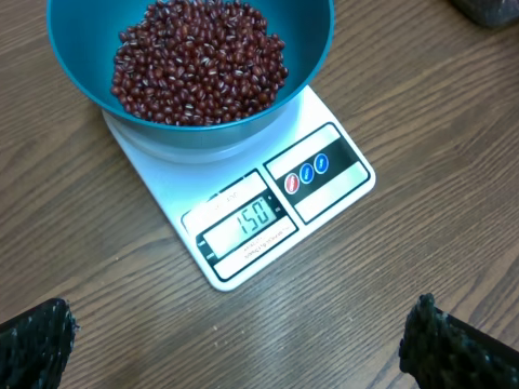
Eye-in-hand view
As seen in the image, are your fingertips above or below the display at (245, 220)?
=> below
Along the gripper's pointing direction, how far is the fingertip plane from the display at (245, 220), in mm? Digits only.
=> 149
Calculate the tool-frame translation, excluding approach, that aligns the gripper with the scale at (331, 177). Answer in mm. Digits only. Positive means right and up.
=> 67, -33
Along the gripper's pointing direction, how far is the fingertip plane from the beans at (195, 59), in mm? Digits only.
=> 185
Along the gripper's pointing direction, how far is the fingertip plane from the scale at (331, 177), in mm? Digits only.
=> 177
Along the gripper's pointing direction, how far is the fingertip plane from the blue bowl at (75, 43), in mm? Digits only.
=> 160
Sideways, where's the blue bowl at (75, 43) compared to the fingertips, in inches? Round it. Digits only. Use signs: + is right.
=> -4
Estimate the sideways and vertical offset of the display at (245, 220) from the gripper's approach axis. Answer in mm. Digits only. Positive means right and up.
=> 1, -55
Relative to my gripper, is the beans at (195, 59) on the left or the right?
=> left
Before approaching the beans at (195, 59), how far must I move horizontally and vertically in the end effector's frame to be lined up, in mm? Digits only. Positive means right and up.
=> -33, 50
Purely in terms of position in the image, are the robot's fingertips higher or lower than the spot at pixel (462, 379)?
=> higher
